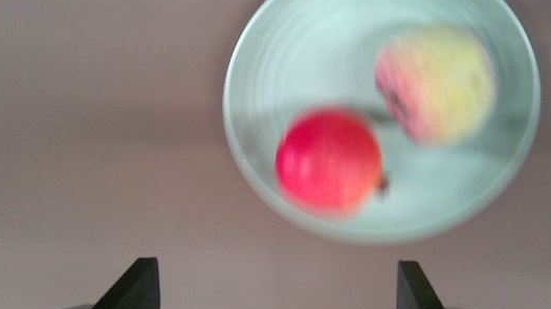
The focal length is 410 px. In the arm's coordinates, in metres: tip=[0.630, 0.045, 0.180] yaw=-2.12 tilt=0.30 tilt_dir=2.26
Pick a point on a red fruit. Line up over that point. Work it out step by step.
Red fruit: pixel (328, 156)
Where the gripper would land: (307, 145)
Error right in the picture: about 0.014 m
Error up in the picture: about -0.006 m
Picture right, in the arm's axes = (cos(yaw), sin(yaw)) = (cos(-2.12), sin(-2.12)) = (-0.522, -0.853)
Picture up, in the arm's axes = (-sin(yaw), cos(yaw)) = (0.853, -0.522)
Move = error right * picture right + error up * picture up = 0.014 * (-0.522, -0.853) + (-0.006) * (0.853, -0.522) = (-0.012, -0.009) m
Target = tip + move = (0.630, 0.045) + (-0.012, -0.009) = (0.618, 0.036) m
Length of the move = sqrt((-0.012)^2 + (-0.009)^2) = 0.015 m
Lined up before moving (within 0.02 m)? 0.015 < 0.02, so yes
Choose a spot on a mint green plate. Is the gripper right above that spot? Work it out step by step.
Mint green plate: pixel (307, 47)
Where the gripper would land: (307, 145)
Error right in the picture: about -0.004 m
Error up in the picture: about 0.051 m
Picture right, in the arm's axes = (cos(yaw), sin(yaw)) = (cos(-2.12), sin(-2.12)) = (-0.522, -0.853)
Picture up, in the arm's axes = (-sin(yaw), cos(yaw)) = (0.853, -0.522)
Move = error right * picture right + error up * picture up = -0.004 * (-0.522, -0.853) + 0.051 * (0.853, -0.522) = (0.046, -0.023) m
Target = tip + move = (0.630, 0.045) + (0.046, -0.023) = (0.676, 0.022) m
Length of the move = sqrt(0.046^2 + (-0.023)^2) = 0.051 m
Lined up (within 0.02 m)? 0.051 >= 0.02, so no
